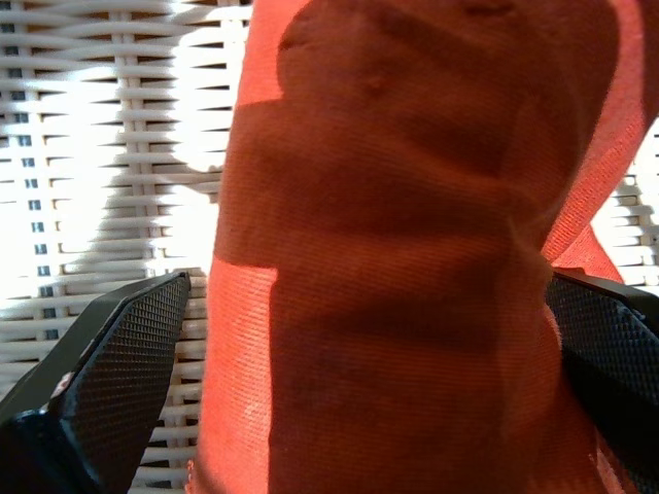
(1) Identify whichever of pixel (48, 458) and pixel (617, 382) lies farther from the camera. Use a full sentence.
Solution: Comparing pixel (617, 382) and pixel (48, 458), the more distant object is pixel (617, 382).
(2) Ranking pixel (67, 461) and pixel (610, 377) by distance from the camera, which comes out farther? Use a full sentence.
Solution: Of the pair pixel (67, 461) and pixel (610, 377), the one farther out is pixel (610, 377).
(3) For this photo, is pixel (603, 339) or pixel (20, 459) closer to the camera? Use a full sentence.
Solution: Checking pixel (603, 339) against pixel (20, 459), the one with less depth is pixel (20, 459).
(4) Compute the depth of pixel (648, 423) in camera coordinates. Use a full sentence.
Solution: Pixel (648, 423) sits 7.1 centimetres from the camera.
